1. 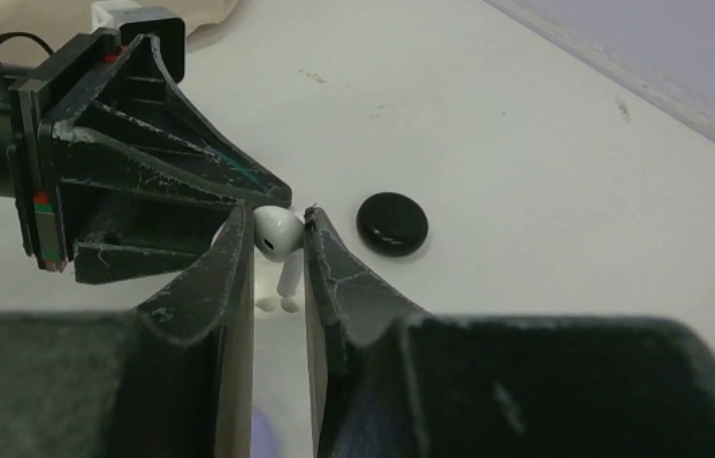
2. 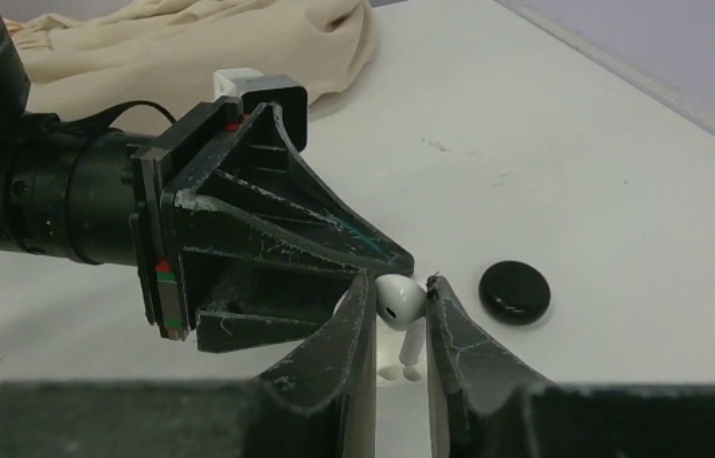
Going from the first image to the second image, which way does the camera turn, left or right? left
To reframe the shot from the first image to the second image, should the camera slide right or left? left
